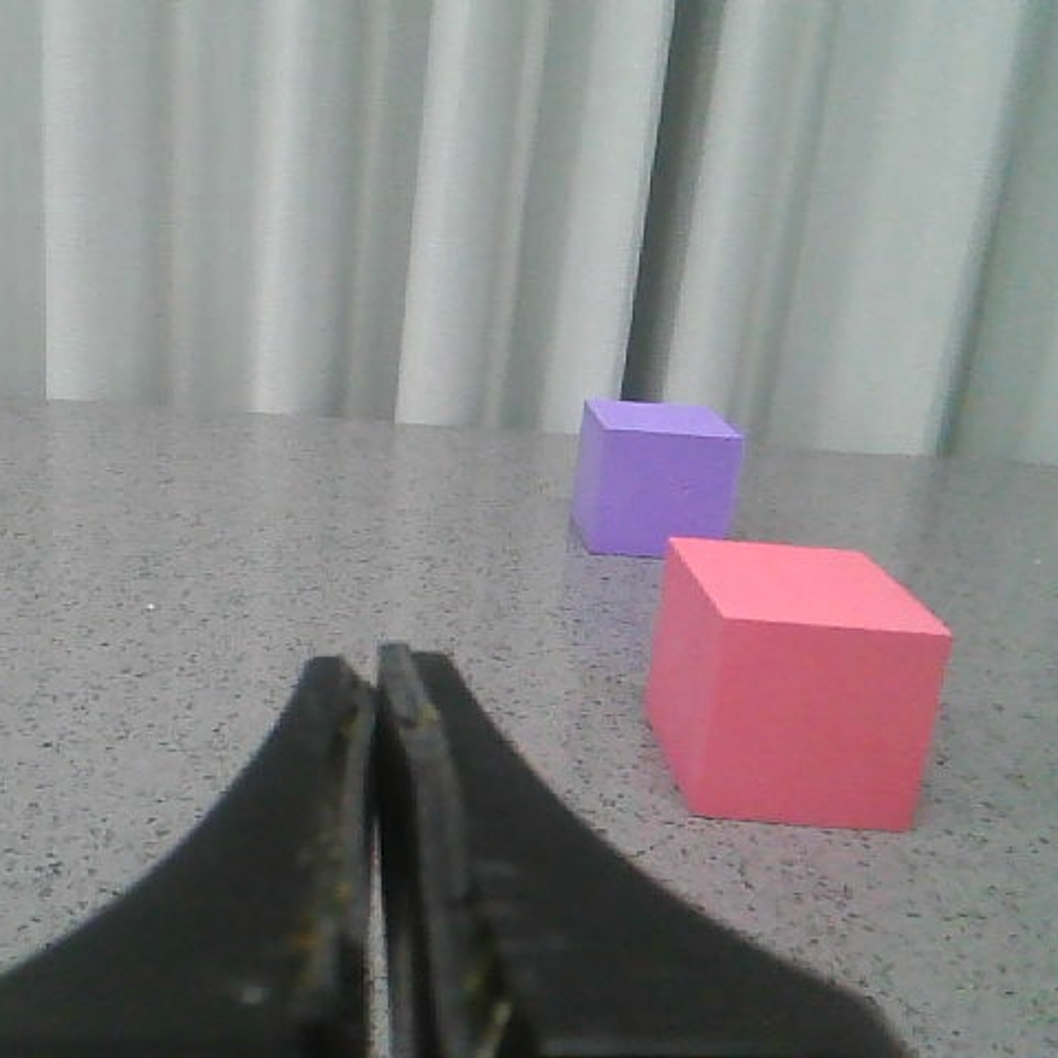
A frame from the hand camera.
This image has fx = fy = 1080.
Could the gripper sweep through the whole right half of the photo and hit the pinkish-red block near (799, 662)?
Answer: Yes.
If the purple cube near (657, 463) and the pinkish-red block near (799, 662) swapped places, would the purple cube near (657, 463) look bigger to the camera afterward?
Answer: Yes.
